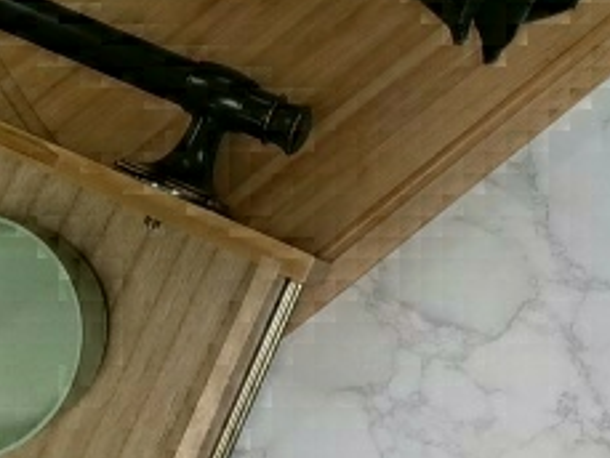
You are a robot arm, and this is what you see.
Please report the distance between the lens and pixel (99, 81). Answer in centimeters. I'd estimate 44.8 cm.
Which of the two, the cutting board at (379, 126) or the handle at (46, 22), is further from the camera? The cutting board, it's more distant.
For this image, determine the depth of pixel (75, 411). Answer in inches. It's 16.8 in away.
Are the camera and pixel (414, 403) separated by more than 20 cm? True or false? true
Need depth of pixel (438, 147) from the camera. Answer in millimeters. 433 mm or so.
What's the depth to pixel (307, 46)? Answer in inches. 17.4 in.
